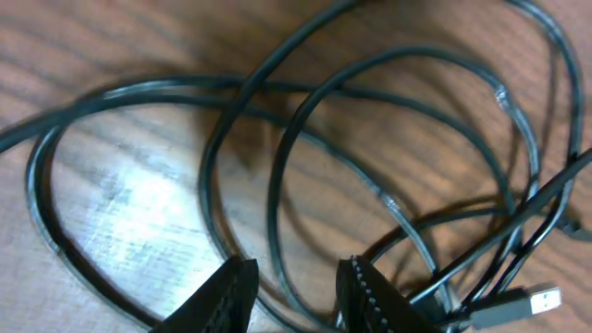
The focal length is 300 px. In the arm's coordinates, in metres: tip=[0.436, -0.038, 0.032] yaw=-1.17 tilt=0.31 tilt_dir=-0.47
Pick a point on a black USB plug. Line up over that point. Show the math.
Black USB plug: pixel (506, 308)
Where the gripper would land: (274, 220)
Error right in the picture: about 0.101 m
Error up in the picture: about -0.039 m
Picture right, in the arm's axes = (cos(yaw), sin(yaw)) = (cos(-1.17), sin(-1.17)) = (0.390, -0.921)
Picture up, in the arm's axes = (-sin(yaw), cos(yaw)) = (0.921, 0.390)
Move = error right * picture right + error up * picture up = 0.101 * (0.390, -0.921) + (-0.039) * (0.921, 0.390) = (0.003, -0.108) m
Target = tip + move = (0.436, -0.038) + (0.003, -0.108) = (0.439, -0.146) m
Distance to move = sqrt(0.003^2 + (-0.108)^2) = 0.108 m
Lined up already (within 0.02 m)? 0.108 >= 0.02, so no
